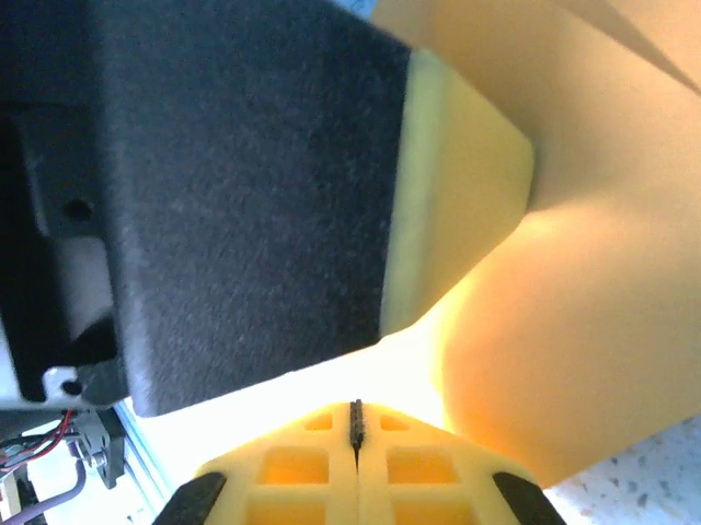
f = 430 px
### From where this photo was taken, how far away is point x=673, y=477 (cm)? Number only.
7.1

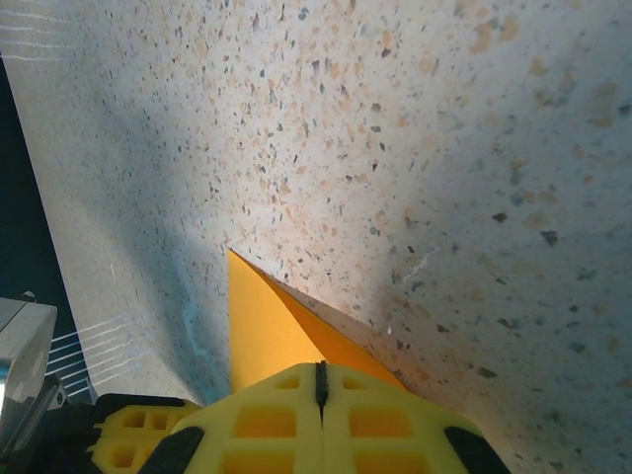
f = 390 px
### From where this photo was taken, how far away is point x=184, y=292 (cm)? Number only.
19.7

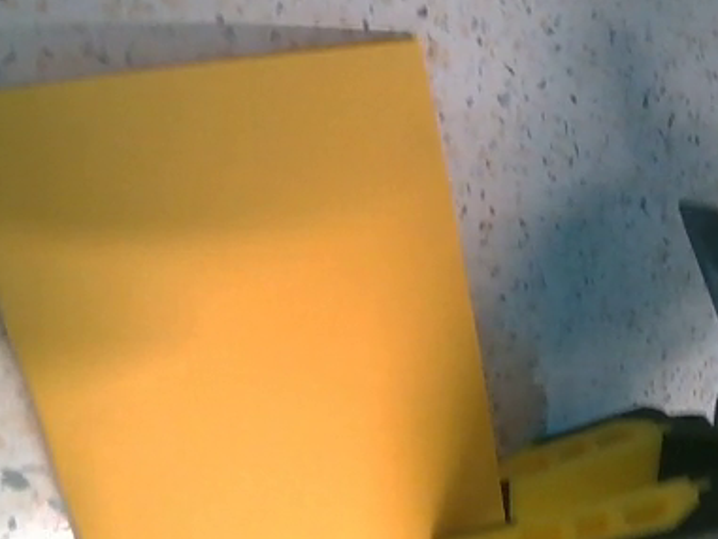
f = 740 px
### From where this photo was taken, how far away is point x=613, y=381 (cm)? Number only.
23.6

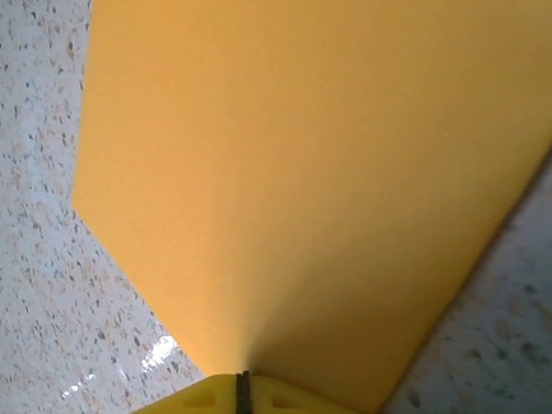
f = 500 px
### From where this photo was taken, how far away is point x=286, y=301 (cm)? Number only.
8.4

